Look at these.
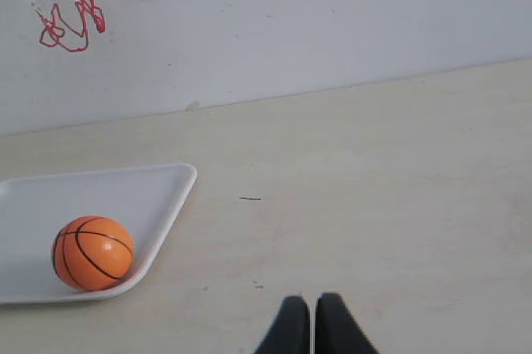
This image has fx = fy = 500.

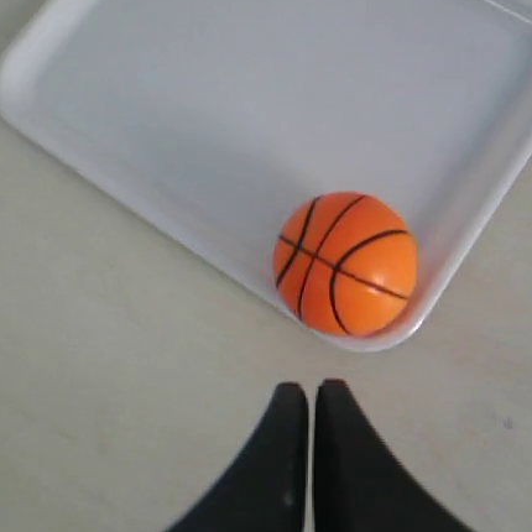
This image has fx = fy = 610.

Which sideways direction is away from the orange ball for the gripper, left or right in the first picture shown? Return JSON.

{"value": "right"}

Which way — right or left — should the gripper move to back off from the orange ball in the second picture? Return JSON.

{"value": "left"}

